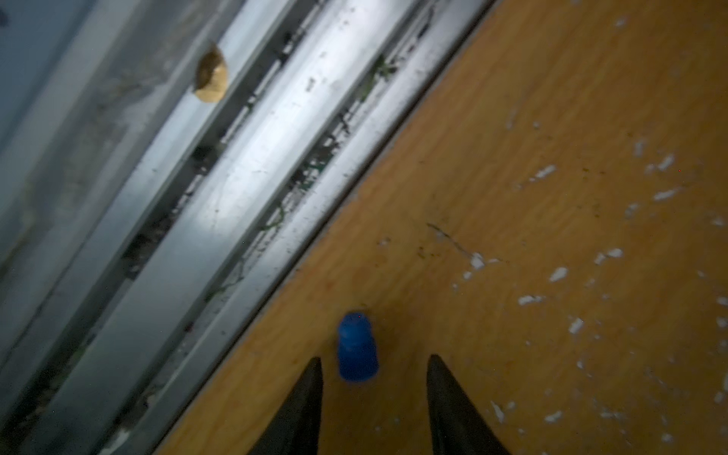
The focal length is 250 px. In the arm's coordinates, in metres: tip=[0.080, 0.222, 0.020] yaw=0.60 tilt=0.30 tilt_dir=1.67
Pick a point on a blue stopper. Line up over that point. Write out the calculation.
Blue stopper: at (357, 362)
Going straight down, the gripper lands at: (367, 354)
Error right in the image: about -0.004 m
Error up in the image: about -0.002 m
Image right, in the arm's axes = (cos(yaw), sin(yaw)) = (cos(0.60), sin(0.60)) = (0.825, 0.565)
Image up, in the arm's axes = (-sin(yaw), cos(yaw)) = (-0.565, 0.825)
Move = error right * image right + error up * image up = -0.004 * (0.825, 0.565) + (-0.002) * (-0.565, 0.825) = (-0.002, -0.004) m
Goal = tip + move = (0.080, 0.222) + (-0.002, -0.004) = (0.078, 0.218) m
Distance to move = sqrt((-0.002)^2 + (-0.004)^2) = 0.004 m
Lined up to begin with (within 0.02 m)? 0.004 < 0.02, so yes
